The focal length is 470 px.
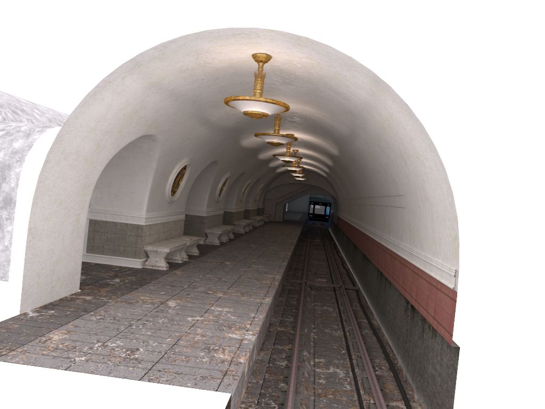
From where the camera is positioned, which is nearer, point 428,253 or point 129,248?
point 428,253

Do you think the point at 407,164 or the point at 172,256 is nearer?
the point at 407,164

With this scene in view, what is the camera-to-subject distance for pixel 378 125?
26.1 ft

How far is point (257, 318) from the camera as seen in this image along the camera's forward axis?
24.1 feet

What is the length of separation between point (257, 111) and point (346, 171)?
37.1 feet

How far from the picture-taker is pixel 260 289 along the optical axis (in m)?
9.59

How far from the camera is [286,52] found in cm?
682

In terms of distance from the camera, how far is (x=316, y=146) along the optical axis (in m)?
17.2

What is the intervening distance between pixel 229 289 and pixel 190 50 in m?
4.63

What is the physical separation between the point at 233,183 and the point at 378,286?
436 inches

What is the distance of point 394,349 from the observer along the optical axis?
9782mm

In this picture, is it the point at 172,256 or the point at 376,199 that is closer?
the point at 172,256

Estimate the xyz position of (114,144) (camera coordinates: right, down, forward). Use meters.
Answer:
(-2.65, -1.01, 7.92)

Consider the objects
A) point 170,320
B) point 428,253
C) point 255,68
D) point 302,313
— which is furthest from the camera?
point 302,313

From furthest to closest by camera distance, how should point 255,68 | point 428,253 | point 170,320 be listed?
point 255,68
point 428,253
point 170,320

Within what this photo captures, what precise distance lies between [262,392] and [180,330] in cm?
173

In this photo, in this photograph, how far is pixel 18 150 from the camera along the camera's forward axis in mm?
8274

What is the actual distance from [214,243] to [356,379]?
370 inches

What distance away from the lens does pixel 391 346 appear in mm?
10095

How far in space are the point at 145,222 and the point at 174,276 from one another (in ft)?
5.00

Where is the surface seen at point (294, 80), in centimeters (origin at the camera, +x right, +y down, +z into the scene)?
(38, -220, 834)

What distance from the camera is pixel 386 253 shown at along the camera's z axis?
37.4 feet

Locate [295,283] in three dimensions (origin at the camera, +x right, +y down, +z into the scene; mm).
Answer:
(790, 2740, 16474)
